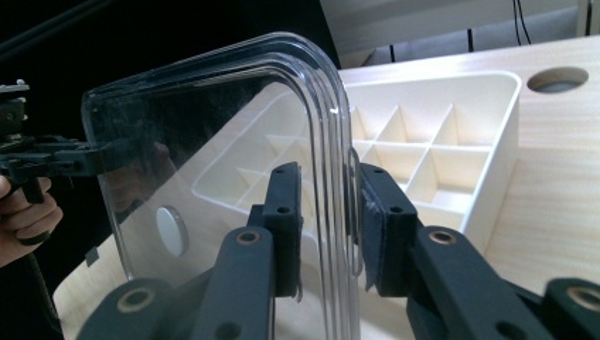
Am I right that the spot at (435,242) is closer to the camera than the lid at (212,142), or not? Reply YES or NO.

YES

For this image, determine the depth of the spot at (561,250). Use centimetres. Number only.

21.1

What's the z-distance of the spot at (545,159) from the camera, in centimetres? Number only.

26.5

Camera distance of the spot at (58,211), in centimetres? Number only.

34.1

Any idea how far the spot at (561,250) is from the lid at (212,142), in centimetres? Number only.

24.7

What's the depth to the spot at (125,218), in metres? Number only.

0.295

